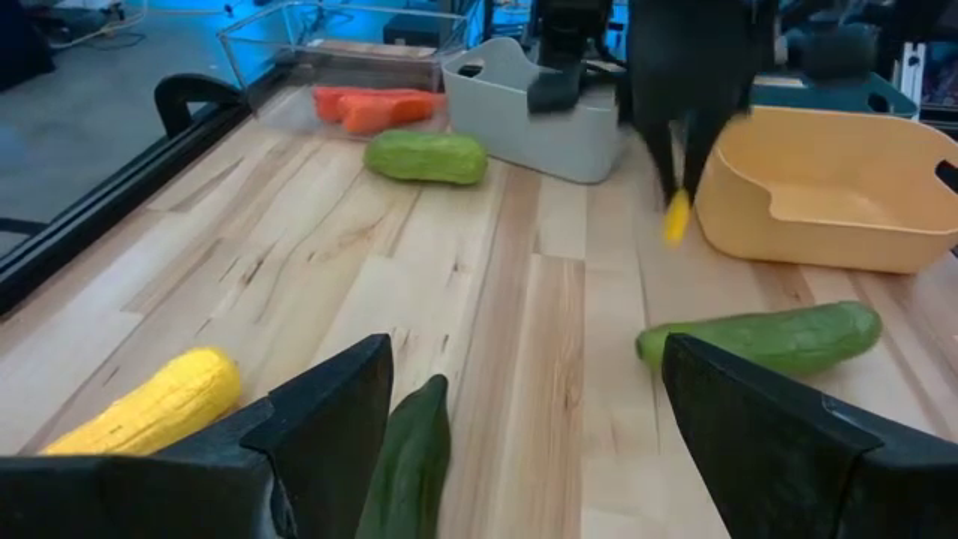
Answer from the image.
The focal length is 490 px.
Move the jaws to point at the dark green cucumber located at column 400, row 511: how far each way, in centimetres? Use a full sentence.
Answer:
Before approaching the dark green cucumber located at column 400, row 511, the arm must first move 5 cm to the left and 12 cm down.
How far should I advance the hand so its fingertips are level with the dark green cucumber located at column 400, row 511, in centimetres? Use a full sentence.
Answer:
Counting only the direction the gripper points, the dark green cucumber located at column 400, row 511 is ahead of the jaw tips by 7 cm.
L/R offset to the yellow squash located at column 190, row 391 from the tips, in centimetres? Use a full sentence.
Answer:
In the left-right direction, the yellow squash located at column 190, row 391 is displaced from the claw by 17 cm to the left.
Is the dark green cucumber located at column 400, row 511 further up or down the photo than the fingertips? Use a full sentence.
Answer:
In the photo, the dark green cucumber located at column 400, row 511 appears further down.
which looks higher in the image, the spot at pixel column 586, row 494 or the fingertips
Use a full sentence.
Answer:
The fingertips are higher in the image.
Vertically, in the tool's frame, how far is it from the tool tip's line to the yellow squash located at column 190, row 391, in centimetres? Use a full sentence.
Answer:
In the tool frame, the up-or-down offset from the tool line to the yellow squash located at column 190, row 391 is 9 cm down.
